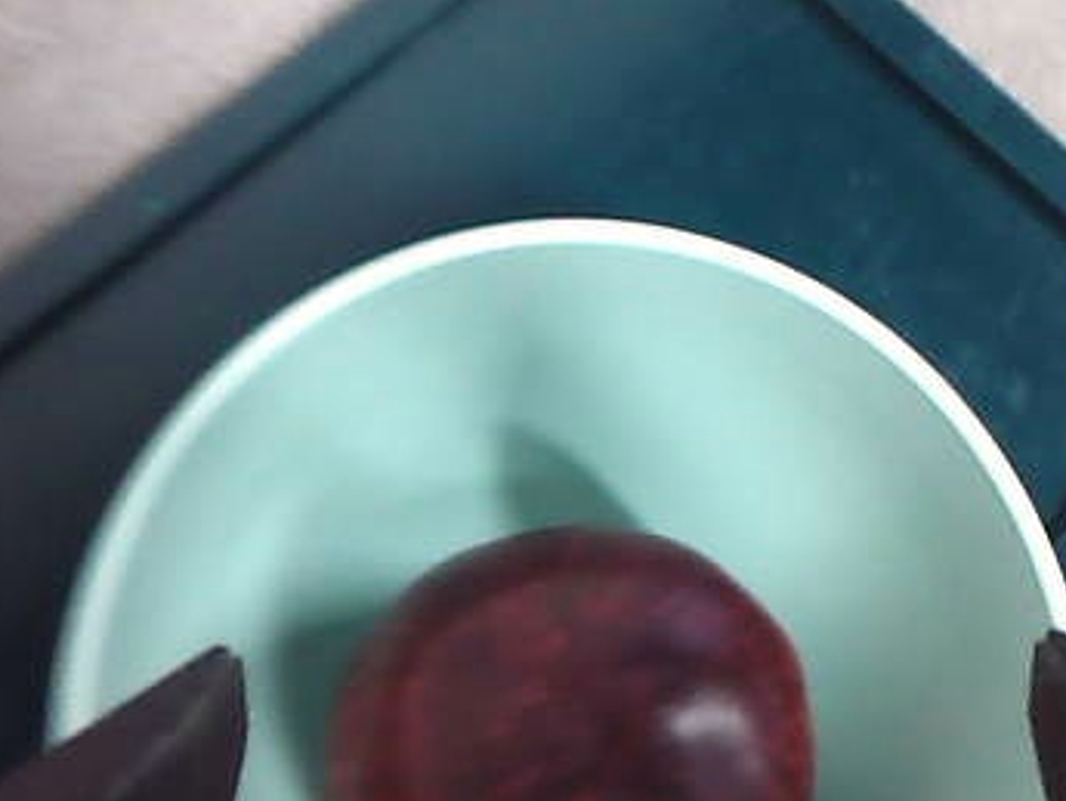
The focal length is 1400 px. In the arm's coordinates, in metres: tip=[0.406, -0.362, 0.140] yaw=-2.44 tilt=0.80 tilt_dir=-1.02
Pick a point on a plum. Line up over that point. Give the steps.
Plum: at (576, 774)
Going straight down, the gripper lands at: (599, 754)
Gap right in the picture ≈ -0.003 m
Gap up in the picture ≈ -0.002 m
Picture right, in the arm's axes = (cos(yaw), sin(yaw)) = (cos(-2.44), sin(-2.44)) = (-0.764, -0.645)
Picture up, in the arm's axes = (-sin(yaw), cos(yaw)) = (0.645, -0.764)
Move = gap right × picture right + gap up × picture up = -0.003 × (-0.764, -0.645) + (-0.002) × (0.645, -0.764) = (0.001, 0.003) m
New position = tip + move = (0.406, -0.362) + (0.001, 0.003) = (0.407, -0.359) m
Length of the move = √(0.001² + 0.003²) = 0.003 m
Already lined up (within 0.02 m)? 0.003 < 0.02, so yes
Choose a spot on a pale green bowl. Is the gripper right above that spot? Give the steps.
Pale green bowl: at (869, 403)
Going straight down, the gripper lands at: (599, 754)
Gap right in the picture ≈ 0.039 m
Gap up in the picture ≈ 0.049 m
Picture right, in the arm's axes = (cos(yaw), sin(yaw)) = (cos(-2.44), sin(-2.44)) = (-0.764, -0.645)
Picture up, in the arm's axes = (-sin(yaw), cos(yaw)) = (0.645, -0.764)
Move = gap right × picture right + gap up × picture up = 0.039 × (-0.764, -0.645) + 0.049 × (0.645, -0.764) = (0.002, -0.063) m
New position = tip + move = (0.406, -0.362) + (0.002, -0.063) = (0.408, -0.425) m
Length of the move = √(0.002² + (-0.063)²) = 0.063 m
Lined up (within 0.02 m)? 0.063 ≥ 0.02, so no
